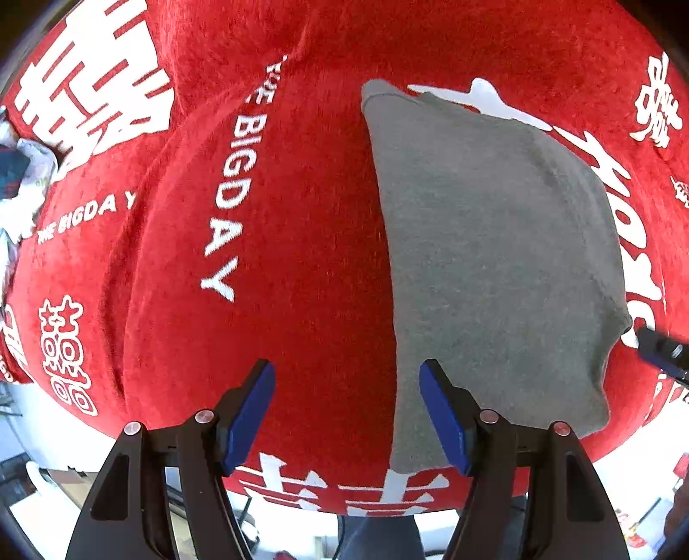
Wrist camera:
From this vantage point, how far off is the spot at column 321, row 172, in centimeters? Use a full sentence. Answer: The camera sees the spot at column 321, row 172 at a depth of 20.2 centimeters.
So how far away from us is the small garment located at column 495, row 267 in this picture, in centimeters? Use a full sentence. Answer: Relative to the camera, the small garment located at column 495, row 267 sits at a depth of 13.6 centimeters.
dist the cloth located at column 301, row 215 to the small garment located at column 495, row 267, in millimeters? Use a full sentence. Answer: The straight-line distance between the cloth located at column 301, row 215 and the small garment located at column 495, row 267 is 142 millimeters.
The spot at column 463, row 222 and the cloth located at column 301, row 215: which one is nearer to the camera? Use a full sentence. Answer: Of the spot at column 463, row 222 and the cloth located at column 301, row 215, the one in front from the camera's view is the spot at column 463, row 222.
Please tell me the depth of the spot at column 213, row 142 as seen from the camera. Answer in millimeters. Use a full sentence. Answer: The spot at column 213, row 142 has a depth from the camera of 215 millimeters.
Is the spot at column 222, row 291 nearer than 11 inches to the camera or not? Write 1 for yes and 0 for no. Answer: 1
